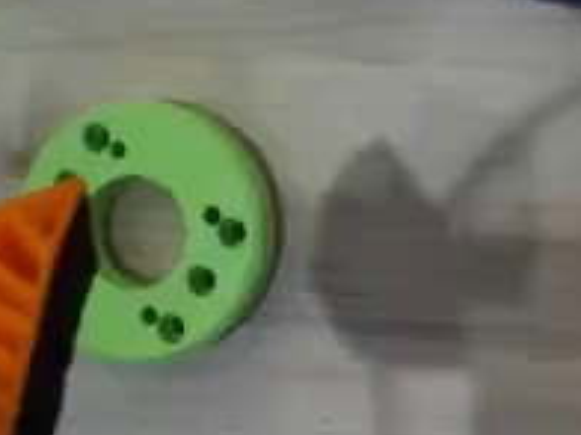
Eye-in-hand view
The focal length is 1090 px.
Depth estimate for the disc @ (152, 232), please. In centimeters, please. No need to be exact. Around 38 centimeters.
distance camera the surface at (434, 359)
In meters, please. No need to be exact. Around 0.36 meters.
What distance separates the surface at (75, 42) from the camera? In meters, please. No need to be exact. Around 0.39 meters.
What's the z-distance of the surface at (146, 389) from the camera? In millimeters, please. Around 388 millimeters.
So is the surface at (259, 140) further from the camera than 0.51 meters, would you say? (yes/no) No.
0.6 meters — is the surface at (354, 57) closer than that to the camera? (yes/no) Yes.
